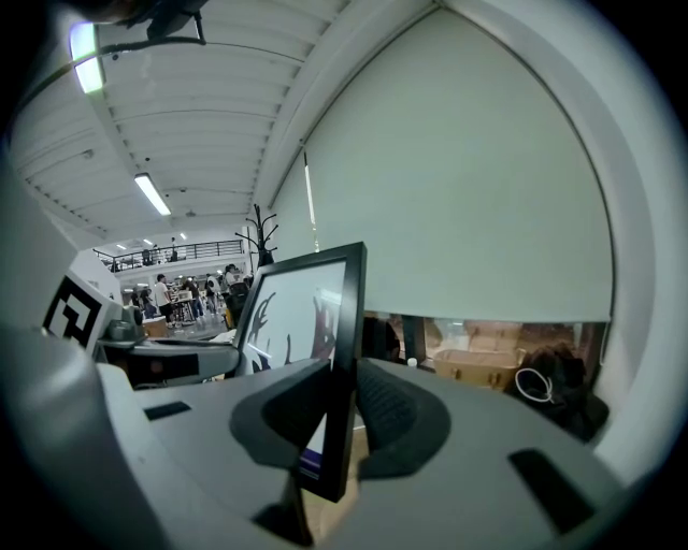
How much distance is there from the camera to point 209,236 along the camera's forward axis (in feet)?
17.012

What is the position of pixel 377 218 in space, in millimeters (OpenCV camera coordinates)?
(178, -324, 881)

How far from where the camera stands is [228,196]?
2441 millimetres

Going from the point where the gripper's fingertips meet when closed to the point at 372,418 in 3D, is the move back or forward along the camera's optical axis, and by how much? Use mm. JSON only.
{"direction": "back", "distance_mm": 30}

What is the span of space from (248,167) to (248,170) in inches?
2.87

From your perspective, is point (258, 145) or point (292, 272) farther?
point (258, 145)

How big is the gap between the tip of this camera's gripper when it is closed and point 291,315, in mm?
56

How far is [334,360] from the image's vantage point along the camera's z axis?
0.363ft

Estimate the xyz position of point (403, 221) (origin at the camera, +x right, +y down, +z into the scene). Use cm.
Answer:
(28.2, -26.7, 75.5)

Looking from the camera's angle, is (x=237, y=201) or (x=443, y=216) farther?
(x=237, y=201)

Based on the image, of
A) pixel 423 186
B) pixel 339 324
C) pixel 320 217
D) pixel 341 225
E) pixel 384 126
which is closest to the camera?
pixel 339 324

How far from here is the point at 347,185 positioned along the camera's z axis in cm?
104.7

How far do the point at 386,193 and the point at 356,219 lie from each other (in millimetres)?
276

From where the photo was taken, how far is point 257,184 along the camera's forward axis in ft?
7.479

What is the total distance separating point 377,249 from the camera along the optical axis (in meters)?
0.913

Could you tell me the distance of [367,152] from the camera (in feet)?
2.820

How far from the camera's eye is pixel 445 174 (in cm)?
55.1

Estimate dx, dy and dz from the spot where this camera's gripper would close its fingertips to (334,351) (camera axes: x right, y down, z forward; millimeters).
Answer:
(-2, 3, 7)

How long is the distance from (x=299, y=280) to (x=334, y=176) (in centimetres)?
126.4

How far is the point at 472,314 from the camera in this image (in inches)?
21.36

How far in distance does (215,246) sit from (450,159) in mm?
7651

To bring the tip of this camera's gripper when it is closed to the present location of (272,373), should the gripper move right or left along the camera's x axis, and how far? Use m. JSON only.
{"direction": "left", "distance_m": 0.034}

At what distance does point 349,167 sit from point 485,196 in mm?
864

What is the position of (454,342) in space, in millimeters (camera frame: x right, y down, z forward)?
(681, 421, 876)

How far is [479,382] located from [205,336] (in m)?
3.966

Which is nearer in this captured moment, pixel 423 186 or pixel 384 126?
pixel 423 186

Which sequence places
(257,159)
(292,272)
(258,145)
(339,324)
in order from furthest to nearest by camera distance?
(257,159), (258,145), (292,272), (339,324)
